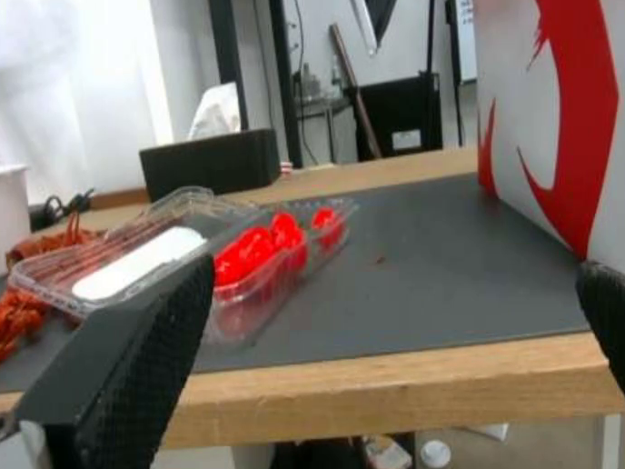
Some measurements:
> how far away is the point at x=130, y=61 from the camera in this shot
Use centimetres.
87.2
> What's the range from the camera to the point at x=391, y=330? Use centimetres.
26.4
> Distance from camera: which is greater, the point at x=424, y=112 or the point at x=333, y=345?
point at x=424, y=112
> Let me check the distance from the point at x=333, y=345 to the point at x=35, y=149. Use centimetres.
95.3
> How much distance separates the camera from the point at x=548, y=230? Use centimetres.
33.0
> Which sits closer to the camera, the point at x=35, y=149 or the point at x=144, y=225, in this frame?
point at x=144, y=225
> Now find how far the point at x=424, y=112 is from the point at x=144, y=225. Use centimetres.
241.5
